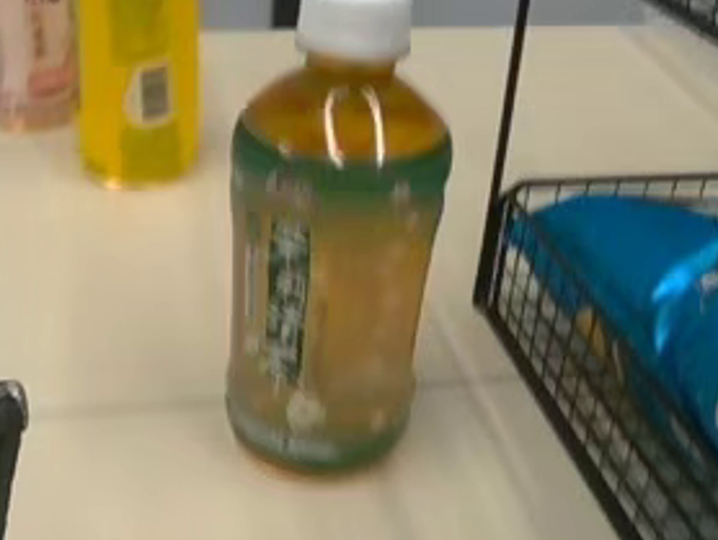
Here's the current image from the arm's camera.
The photo places the spot at [579, 275] at a depth of 13.6 in.
The spot at [202, 236] is at a depth of 17.8 in.
Of the spot at [287, 153] and the spot at [189, 412], the camera is farther from the spot at [189, 412].
The spot at [636, 479] is at a depth of 13.0 in.
The Euclidean distance from the spot at [202, 236] to the spot at [636, 479] measures 8.5 in.
